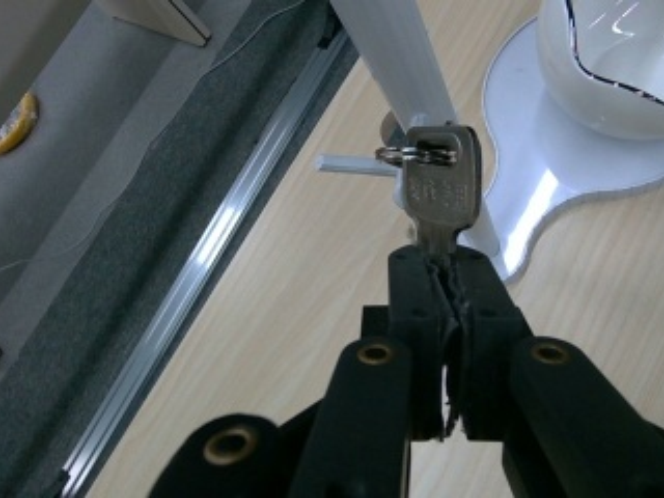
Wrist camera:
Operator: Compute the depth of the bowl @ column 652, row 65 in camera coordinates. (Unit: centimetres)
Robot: Roughly 31.7 cm.
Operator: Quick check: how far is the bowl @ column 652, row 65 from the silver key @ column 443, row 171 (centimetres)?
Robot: Roughly 29.2 cm.
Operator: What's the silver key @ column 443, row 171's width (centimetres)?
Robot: Roughly 1.9 cm.
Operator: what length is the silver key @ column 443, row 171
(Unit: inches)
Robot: Roughly 1.2 in.
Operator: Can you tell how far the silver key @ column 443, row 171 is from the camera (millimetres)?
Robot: Roughly 107 mm.
